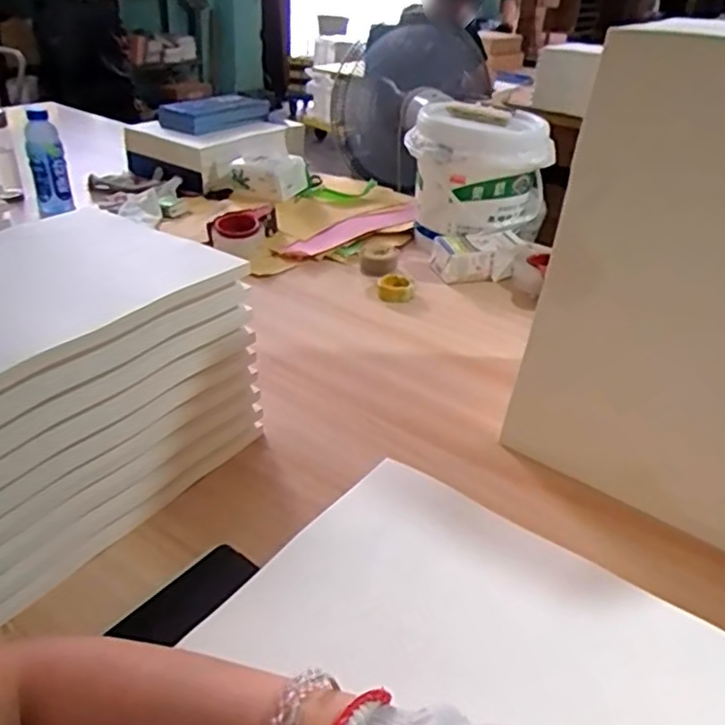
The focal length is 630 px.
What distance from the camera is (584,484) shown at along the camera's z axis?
0.743 metres

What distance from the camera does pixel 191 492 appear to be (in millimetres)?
677

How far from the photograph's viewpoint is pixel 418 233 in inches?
50.19

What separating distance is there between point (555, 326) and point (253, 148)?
3.087 ft

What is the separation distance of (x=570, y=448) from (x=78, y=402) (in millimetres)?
531

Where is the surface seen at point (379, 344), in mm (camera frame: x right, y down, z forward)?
(25, -28, 968)

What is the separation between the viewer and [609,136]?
566 mm

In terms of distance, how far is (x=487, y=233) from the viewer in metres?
1.183

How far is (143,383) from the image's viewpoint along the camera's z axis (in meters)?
0.601

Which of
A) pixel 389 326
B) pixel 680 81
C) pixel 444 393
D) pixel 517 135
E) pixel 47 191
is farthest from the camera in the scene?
pixel 47 191

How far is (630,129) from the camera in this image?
55.5cm

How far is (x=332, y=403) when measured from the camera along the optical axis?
83.3 cm

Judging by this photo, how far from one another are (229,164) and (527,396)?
92.6 centimetres

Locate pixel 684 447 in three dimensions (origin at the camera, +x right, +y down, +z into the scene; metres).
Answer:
(0.344, 0.091, 0.678)

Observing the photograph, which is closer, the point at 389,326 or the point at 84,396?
the point at 84,396

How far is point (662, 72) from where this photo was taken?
52.2 centimetres

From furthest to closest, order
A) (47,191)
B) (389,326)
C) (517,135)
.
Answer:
1. (47,191)
2. (517,135)
3. (389,326)

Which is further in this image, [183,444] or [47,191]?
[47,191]

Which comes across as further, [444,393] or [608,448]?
[444,393]

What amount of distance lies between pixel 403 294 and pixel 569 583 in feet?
2.174

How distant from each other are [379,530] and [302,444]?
0.275m

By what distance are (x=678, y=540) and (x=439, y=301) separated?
0.542 meters

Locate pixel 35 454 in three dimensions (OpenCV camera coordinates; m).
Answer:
(-0.272, 0.076, 0.527)
